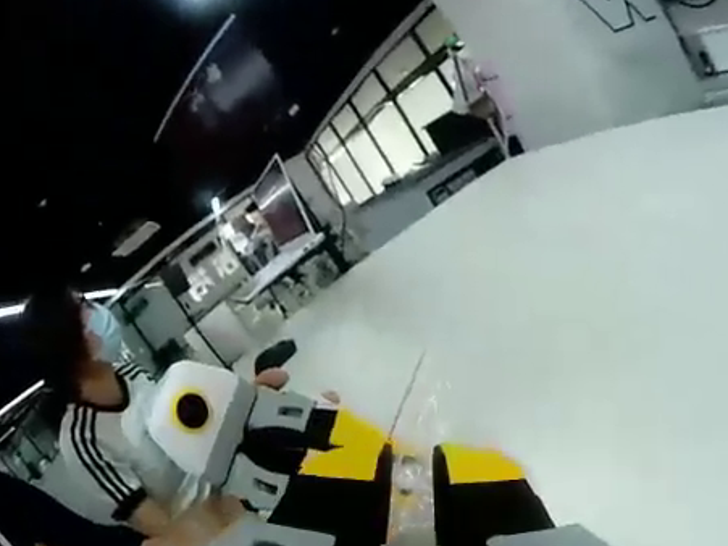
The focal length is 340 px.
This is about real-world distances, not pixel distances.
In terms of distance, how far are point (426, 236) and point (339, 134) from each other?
15.955 ft

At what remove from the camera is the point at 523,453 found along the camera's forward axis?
17.2 cm

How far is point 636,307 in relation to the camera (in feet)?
0.671

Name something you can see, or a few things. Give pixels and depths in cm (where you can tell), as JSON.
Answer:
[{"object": "seated person", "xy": [92, 419]}, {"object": "bag", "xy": [412, 443]}, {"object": "white table", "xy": [673, 306], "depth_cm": 17.5}]

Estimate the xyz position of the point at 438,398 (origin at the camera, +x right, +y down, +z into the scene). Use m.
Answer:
(0.063, 0.108, 0.275)

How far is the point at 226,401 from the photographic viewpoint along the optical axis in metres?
0.192

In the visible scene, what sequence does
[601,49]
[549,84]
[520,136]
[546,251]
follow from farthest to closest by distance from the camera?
[520,136] → [549,84] → [601,49] → [546,251]

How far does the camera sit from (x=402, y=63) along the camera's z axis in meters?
3.777

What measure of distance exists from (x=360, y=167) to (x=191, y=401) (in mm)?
5362

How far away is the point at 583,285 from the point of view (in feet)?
0.914

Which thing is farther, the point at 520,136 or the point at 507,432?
the point at 520,136

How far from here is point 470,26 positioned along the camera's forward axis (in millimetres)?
2134

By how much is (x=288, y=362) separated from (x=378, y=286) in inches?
9.15

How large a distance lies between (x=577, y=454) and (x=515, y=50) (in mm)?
2768

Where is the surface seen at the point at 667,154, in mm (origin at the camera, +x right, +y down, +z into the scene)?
(508, -214, 382)

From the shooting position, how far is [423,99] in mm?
3895

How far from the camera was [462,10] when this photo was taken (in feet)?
6.825

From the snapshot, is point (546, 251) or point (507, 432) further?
point (546, 251)
